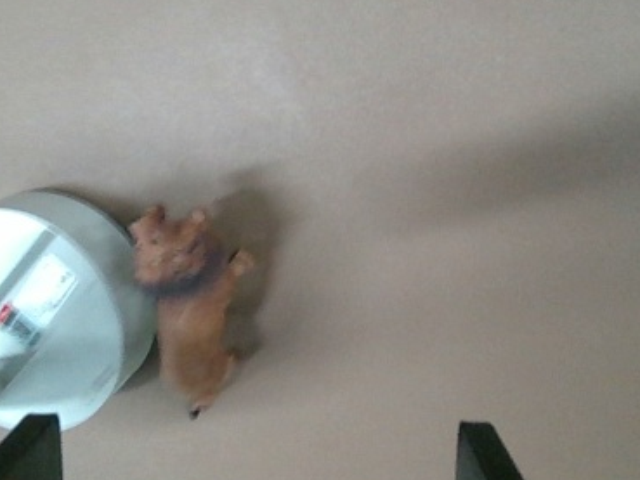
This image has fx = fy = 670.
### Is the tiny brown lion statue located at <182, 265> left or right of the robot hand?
left

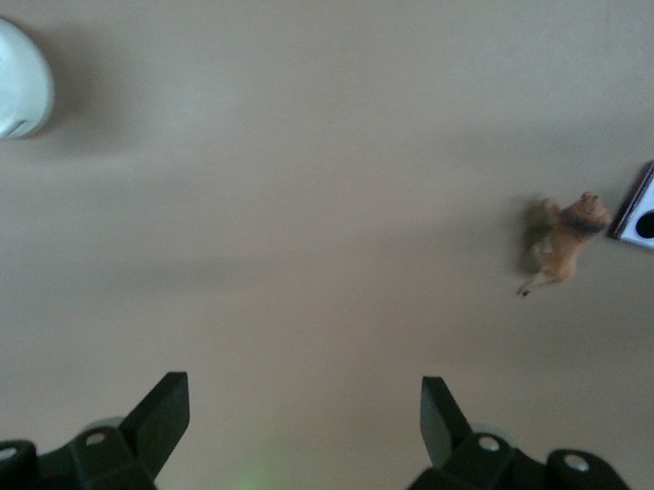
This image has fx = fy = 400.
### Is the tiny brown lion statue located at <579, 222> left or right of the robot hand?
right

